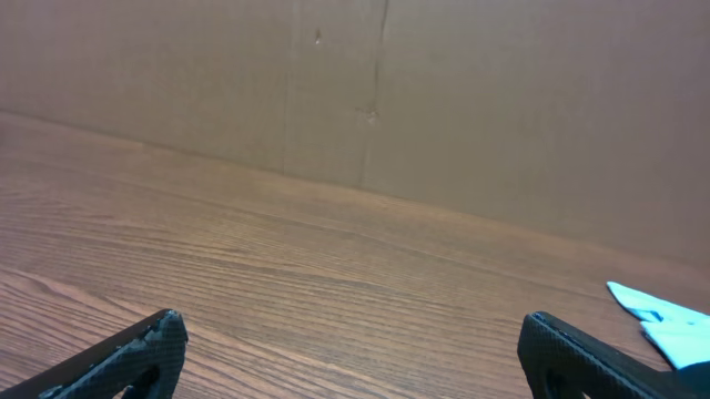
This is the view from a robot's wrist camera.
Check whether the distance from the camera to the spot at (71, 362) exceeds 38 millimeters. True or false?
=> True.
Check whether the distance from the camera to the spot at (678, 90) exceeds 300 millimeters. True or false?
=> True.
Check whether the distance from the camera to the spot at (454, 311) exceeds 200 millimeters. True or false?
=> True.
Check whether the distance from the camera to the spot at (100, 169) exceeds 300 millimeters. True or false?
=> True.
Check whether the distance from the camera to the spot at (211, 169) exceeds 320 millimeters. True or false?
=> True.
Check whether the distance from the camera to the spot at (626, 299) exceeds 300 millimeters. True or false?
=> True.
